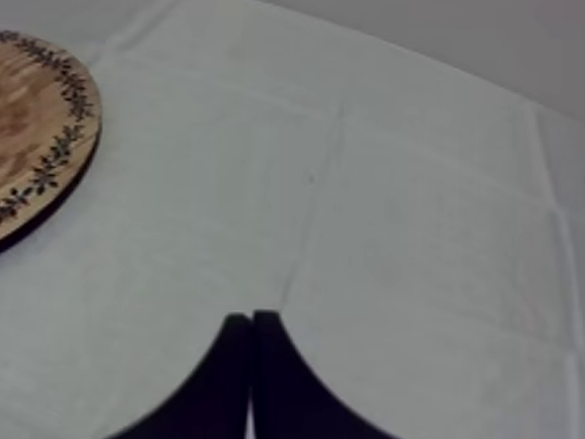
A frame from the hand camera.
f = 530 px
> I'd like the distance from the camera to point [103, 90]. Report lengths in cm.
41 cm
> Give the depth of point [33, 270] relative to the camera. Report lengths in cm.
28 cm
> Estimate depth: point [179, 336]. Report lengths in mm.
284 mm
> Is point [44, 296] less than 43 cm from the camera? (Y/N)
Y
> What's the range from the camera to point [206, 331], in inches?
11 in
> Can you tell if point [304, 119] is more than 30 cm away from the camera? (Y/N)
Y
